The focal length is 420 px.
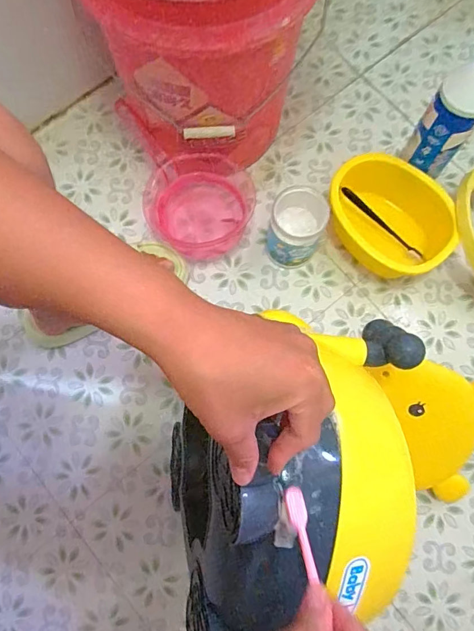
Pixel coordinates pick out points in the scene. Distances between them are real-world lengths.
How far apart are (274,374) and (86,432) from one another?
539 mm

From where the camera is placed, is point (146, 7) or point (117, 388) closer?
point (146, 7)

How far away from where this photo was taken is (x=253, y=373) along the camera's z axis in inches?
8.80

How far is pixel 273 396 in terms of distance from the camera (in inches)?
8.87

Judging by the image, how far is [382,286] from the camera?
0.746 m

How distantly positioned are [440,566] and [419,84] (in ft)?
2.812

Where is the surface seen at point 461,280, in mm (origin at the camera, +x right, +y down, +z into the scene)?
(391, -59, 753)

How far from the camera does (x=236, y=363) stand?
22.3 centimetres

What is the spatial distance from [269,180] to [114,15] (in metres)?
0.369

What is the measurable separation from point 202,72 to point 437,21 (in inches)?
24.72

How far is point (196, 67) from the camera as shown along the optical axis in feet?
1.774

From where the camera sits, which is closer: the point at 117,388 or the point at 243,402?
the point at 243,402

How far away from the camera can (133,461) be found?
0.653 metres

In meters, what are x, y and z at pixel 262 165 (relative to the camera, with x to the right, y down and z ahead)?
(0.046, -0.272, 0.804)

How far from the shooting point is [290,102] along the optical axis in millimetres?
838

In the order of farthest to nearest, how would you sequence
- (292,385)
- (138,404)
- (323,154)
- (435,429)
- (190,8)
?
(323,154)
(138,404)
(435,429)
(190,8)
(292,385)

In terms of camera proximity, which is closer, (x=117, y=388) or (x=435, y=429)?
(x=435, y=429)

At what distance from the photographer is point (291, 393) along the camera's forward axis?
0.738 ft

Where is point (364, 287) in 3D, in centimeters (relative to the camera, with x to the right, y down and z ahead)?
(22.0, -4.6, 74.5)

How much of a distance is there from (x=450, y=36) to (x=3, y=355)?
1.029 metres

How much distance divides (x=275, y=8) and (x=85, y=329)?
0.512 metres

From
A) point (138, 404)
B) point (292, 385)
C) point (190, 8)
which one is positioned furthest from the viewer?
point (138, 404)

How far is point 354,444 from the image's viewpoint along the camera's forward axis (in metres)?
0.419
